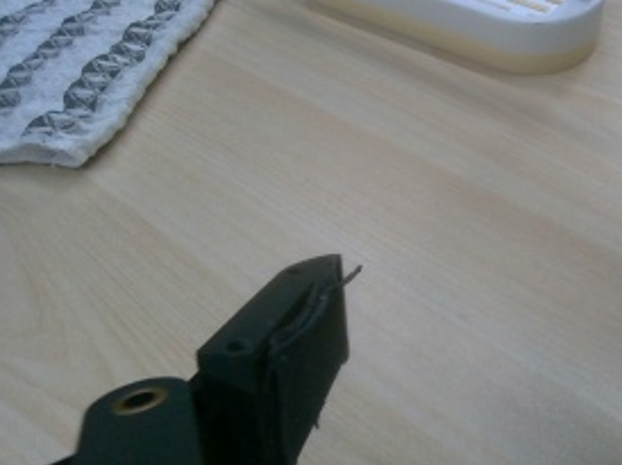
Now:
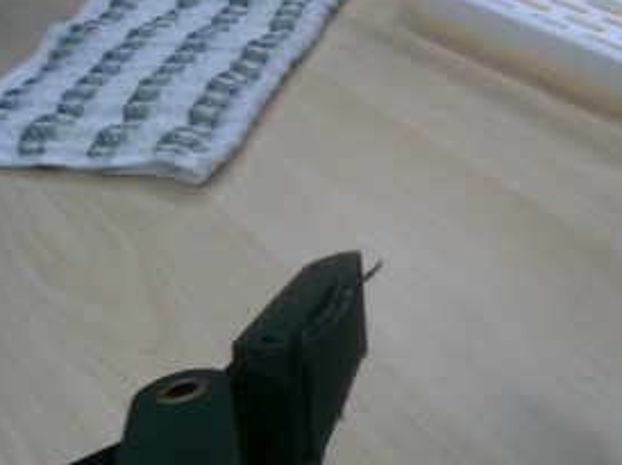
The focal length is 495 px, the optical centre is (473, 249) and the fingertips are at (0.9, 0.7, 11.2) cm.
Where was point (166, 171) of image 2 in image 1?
[41, 156]
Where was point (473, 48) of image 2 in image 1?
[367, 20]
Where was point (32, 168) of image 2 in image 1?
out of view
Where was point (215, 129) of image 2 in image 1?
[94, 111]
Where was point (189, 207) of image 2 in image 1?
[69, 192]
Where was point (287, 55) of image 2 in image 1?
[173, 35]
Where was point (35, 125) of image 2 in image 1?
out of view
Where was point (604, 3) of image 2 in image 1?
out of view
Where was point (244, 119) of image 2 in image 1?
[126, 100]
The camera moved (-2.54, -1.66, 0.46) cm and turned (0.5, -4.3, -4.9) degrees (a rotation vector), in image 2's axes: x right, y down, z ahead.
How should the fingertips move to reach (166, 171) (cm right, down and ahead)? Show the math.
In image 1: (41, 156)
Lens distortion: small
Without the rotation = (41, 156) rotated by (-0.5, 4.3, 4.9) degrees = (112, 133)
Shift in x = 112 − 166 = -54 px
Pixels from centre = 112 − 473 = -361 px
Depth = (focal length × move right − pixels from centre × move ahead) ÷ shift = (495 × (-2.54) − (-361) × 0.46) ÷ (-54) = (-1257.3 − (-166.06)) ÷ (-54) = -1091.24 ÷ (-54) = 20.2 cm
Right of the camera = (x − centre x) × depth ÷ focal length = (166 − 473) × 20.2 ÷ 495 = -12.5 cm
Down from the camera = (y − centre y) × depth ÷ focal length = (171 − 249) × 20.2 ÷ 495 = -3.2 cm
From the fingertips = (right, down, depth) − fingertips = (-12.5, -3.2, 20.2) − (0.9, 0.7, 11.2) = (-13.4, -3.9, 9.0) cm
Would the fingertips close on that exact spot? no
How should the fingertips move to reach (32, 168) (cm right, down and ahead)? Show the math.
In image 1: out of view, so can't triangulate
Depth by eye ≈ 21.1 cm
Right of the camera ≈ -19.0 cm
Down from the camera ≈ -3.5 cm
From the fingertips = (right, down, depth) − fingertips = (-19.0, -3.5, 21.1) − (0.9, 0.7, 11.2) = (-19.9, -4.2, 9.9) cm
Would the fingertips close on that exact spot? no
